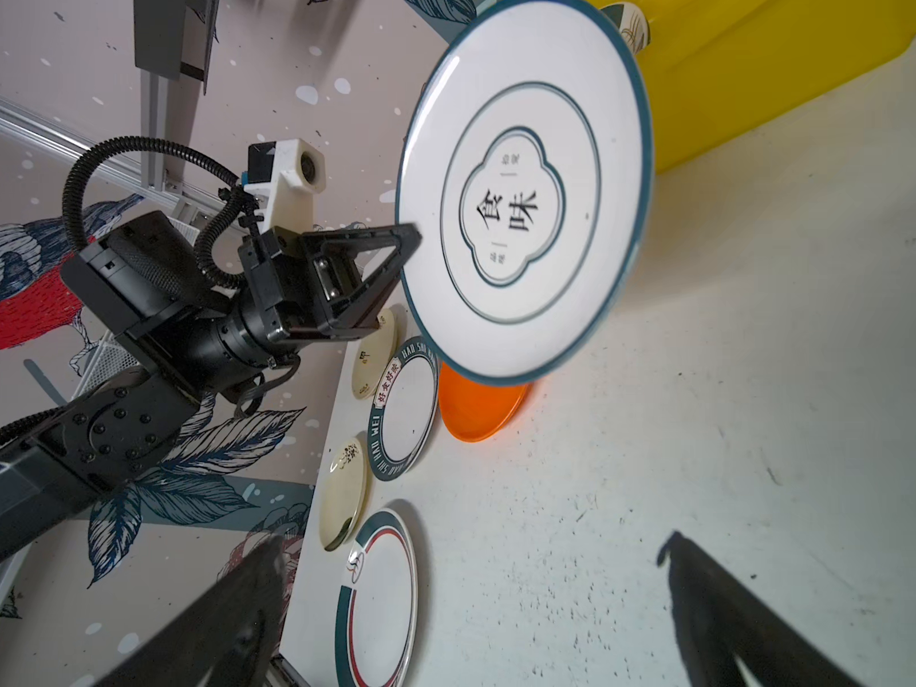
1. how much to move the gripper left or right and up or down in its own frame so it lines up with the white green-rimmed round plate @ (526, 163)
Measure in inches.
0.9 in to the right, 3.0 in up.
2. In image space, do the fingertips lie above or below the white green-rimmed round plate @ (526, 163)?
Below.
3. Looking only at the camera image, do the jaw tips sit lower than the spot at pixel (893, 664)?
No.
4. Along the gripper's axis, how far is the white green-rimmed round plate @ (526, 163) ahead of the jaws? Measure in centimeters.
About 14.2 cm.
